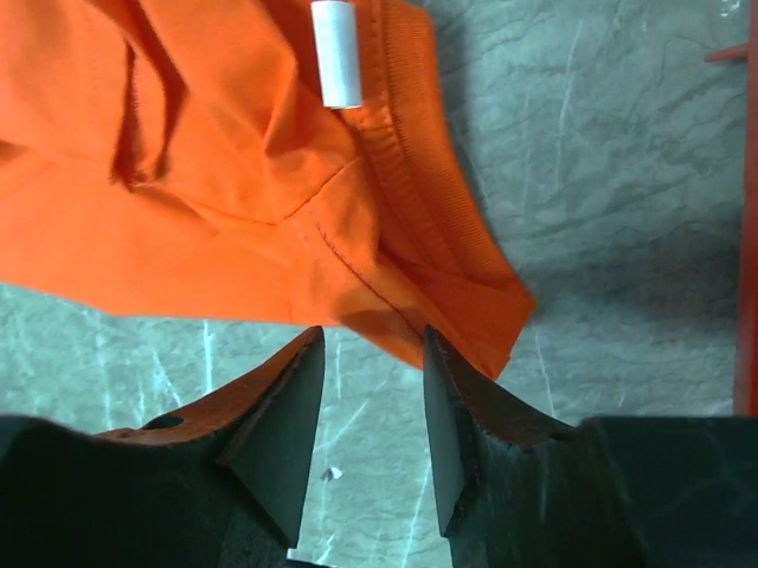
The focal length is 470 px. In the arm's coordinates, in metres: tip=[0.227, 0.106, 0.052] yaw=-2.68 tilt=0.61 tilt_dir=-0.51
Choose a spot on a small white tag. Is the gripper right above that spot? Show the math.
Small white tag: at (333, 65)
Where the gripper would land: (379, 330)
Offset right in the image ≈ -0.010 m
Offset up in the image ≈ 0.081 m
Image right, in the arm's axes = (cos(yaw), sin(yaw)) = (cos(-2.68), sin(-2.68)) = (-0.895, -0.445)
Image up, in the arm's axes = (-sin(yaw), cos(yaw)) = (0.445, -0.895)
Move = offset right × image right + offset up × image up = -0.010 × (-0.895, -0.445) + 0.081 × (0.445, -0.895) = (0.045, -0.068) m
Target = tip + move = (0.227, 0.106) + (0.045, -0.068) = (0.272, 0.038) m
Distance to move = √(0.045² + (-0.068)²) = 0.082 m
Lined up (within 0.02 m)? 0.082 ≥ 0.02, so no
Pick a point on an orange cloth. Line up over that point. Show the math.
Orange cloth: at (182, 180)
Where the gripper would land: (379, 330)
Offset right in the image ≈ -0.083 m
Offset up in the image ≈ 0.044 m
Image right, in the arm's axes = (cos(yaw), sin(yaw)) = (cos(-2.68), sin(-2.68)) = (-0.895, -0.445)
Image up, in the arm's axes = (-sin(yaw), cos(yaw)) = (0.445, -0.895)
Move = offset right × image right + offset up × image up = -0.083 × (-0.895, -0.445) + 0.044 × (0.445, -0.895) = (0.094, -0.002) m
Target = tip + move = (0.227, 0.106) + (0.094, -0.002) = (0.321, 0.104) m
Distance to move = √(0.094² + (-0.002)²) = 0.094 m
Lined up to begin with (within 0.02 m)? 0.094 ≥ 0.02, so no
